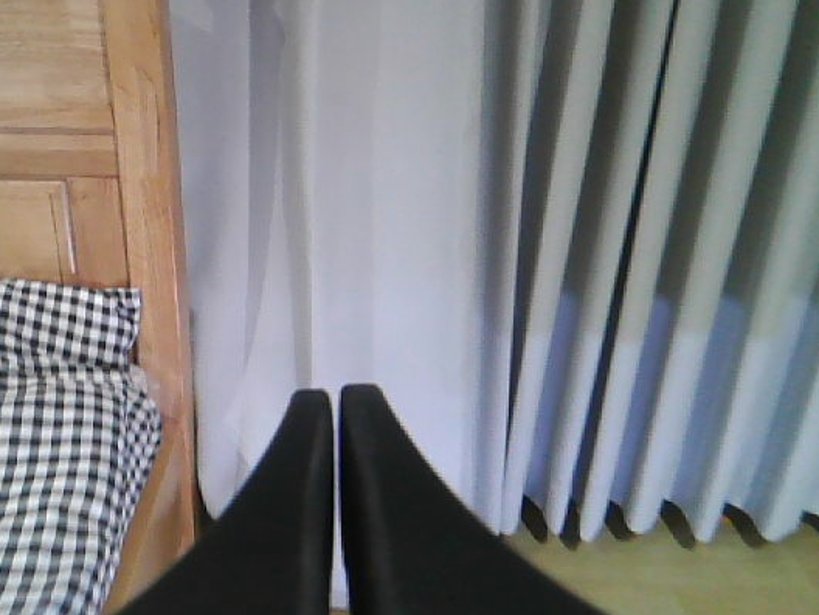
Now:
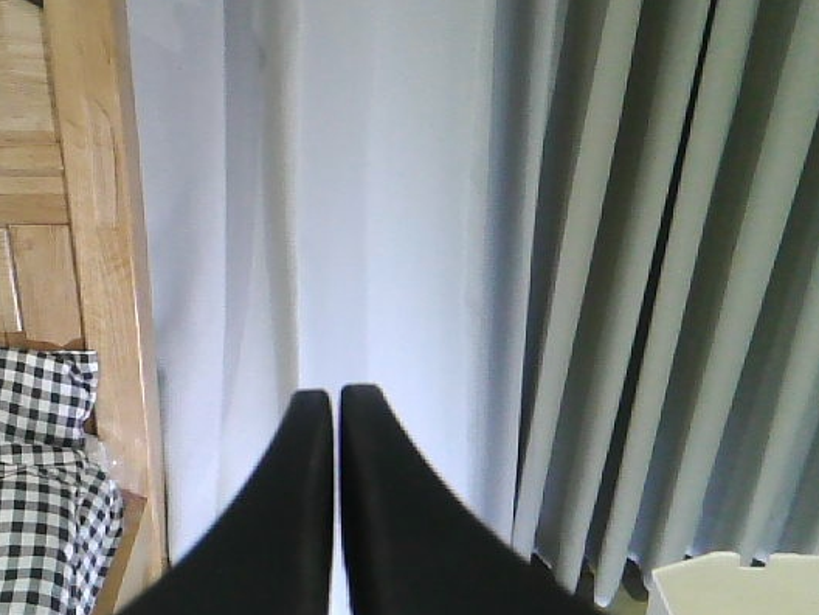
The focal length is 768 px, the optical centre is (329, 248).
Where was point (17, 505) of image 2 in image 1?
[77, 408]
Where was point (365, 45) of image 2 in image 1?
[372, 26]
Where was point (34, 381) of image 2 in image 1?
[86, 313]
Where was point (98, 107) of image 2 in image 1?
[145, 76]
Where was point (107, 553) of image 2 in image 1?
[149, 458]
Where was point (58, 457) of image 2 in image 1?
[106, 376]
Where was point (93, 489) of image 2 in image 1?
[137, 405]
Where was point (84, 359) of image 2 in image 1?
[128, 296]
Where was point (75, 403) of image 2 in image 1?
[120, 333]
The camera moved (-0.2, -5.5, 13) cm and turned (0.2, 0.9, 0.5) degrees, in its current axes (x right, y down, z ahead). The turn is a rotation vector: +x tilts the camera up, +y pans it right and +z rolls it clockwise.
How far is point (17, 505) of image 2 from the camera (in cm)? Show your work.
Match in image 1: (77, 408)
Lens distortion: small
Without the rotation = (77, 408) rotated by (-0.2, -0.9, -0.5) degrees = (65, 414)
Disparity in y = 414 - 505 = -91 px
Pixels from centre = 414 - 248 = 166 px
Depth = (focal length * move down - pixels from centre * move ahead) / disparity = (768 * (-5.5) - 166 * 13) / (-91) = (-4224 - 2158) / (-91) = -6382 / (-91) = 70.1 cm
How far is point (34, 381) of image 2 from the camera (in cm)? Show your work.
Match in image 1: (86, 313)
Lens distortion: small
Without the rotation = (86, 313) rotated by (-0.2, -0.9, -0.5) degrees = (73, 318)
Disparity in y = 318 - 381 = -63 px
Pixels from centre = 318 - 248 = 70 px
Depth = (focal length * move down - pixels from centre * move ahead) / disparity = (768 * (-5.5) - 70 * 13) / (-63) = (-4224 - 910) / (-63) = -5134 / (-63) = 81.5 cm
